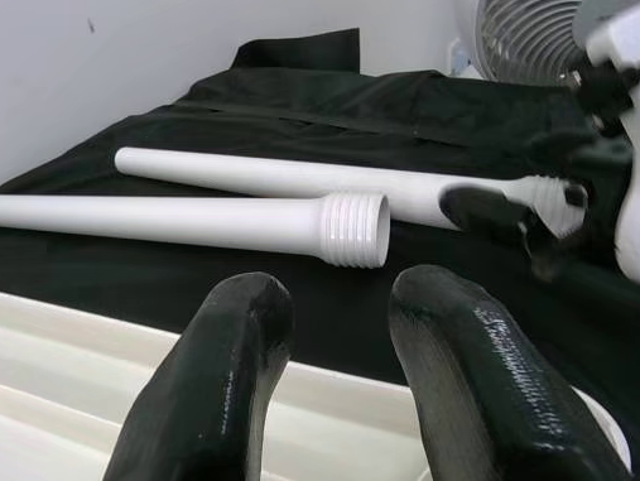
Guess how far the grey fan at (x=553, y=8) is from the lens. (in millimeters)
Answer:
about 481mm
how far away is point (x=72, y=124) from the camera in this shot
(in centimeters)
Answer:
about 52.1cm
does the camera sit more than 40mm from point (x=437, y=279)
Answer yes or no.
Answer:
yes
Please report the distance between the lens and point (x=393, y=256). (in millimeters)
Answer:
about 328mm
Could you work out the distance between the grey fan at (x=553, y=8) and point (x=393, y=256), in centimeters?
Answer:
about 31.6cm
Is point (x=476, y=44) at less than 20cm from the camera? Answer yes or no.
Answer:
no
